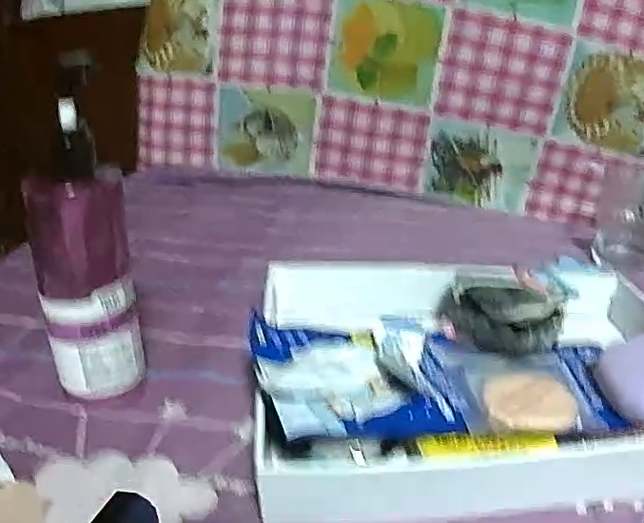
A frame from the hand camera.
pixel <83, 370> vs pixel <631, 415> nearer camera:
pixel <631, 415>
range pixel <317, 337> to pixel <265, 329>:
0.028 m
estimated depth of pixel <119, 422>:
0.305 m
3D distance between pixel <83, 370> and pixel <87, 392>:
0.015 m
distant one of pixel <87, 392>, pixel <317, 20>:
pixel <317, 20>
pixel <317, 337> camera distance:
0.307 m
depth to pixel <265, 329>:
0.306 m
